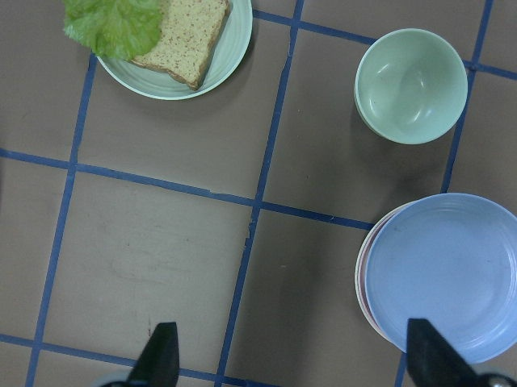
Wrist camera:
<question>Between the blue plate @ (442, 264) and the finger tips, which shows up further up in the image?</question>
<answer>The blue plate @ (442, 264).</answer>
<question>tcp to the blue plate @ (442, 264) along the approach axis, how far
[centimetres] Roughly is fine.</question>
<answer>33 cm.</answer>
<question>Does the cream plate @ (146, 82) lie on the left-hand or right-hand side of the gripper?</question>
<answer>Left.</answer>
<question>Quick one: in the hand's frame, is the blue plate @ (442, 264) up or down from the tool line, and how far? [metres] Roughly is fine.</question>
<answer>Down: 0.07 m.</answer>
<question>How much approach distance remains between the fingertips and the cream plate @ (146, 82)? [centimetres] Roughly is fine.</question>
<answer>33 cm.</answer>
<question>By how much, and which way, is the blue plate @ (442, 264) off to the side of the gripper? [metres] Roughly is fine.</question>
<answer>Right: 0.23 m.</answer>
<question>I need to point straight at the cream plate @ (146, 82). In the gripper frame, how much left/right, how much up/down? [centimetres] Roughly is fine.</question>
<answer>Left: 16 cm; up: 16 cm.</answer>
